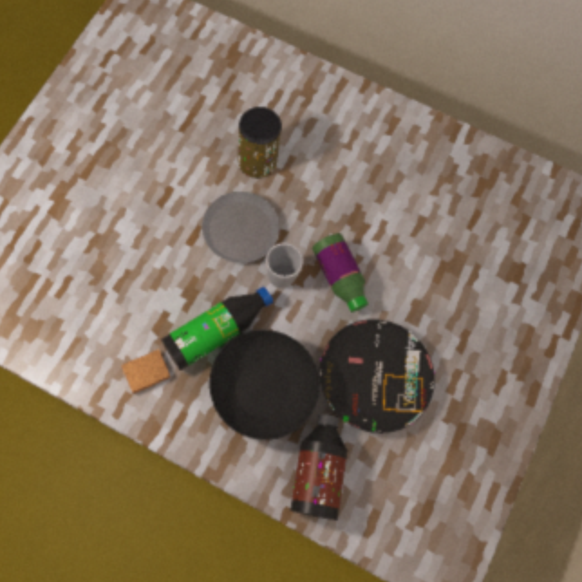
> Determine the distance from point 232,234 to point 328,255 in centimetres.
About 16.3 cm.
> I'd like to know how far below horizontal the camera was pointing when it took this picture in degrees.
About 71 deg.
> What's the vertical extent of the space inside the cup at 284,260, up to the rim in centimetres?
About 6.9 cm.
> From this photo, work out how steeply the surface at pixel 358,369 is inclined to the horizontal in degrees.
About 0 deg.
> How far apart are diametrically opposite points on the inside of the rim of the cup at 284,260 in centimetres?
About 5.0 cm.
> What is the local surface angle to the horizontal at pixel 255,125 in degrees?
About 0 deg.
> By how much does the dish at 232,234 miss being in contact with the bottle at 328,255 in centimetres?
About 5.7 cm.
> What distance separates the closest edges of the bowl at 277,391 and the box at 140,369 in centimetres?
About 6.6 cm.
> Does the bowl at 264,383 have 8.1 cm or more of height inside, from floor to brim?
Nope.
